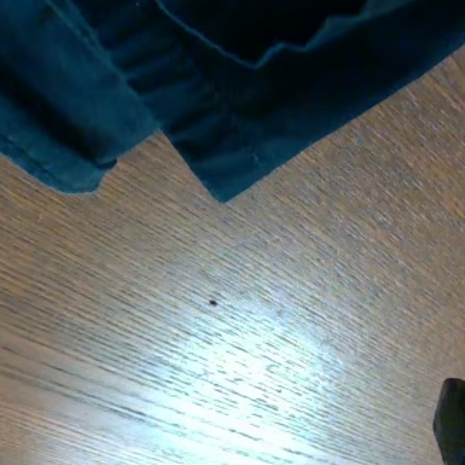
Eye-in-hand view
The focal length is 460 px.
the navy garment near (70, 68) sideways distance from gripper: left by 2.8cm
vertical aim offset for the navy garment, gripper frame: up by 6.3cm
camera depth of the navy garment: 9.0cm
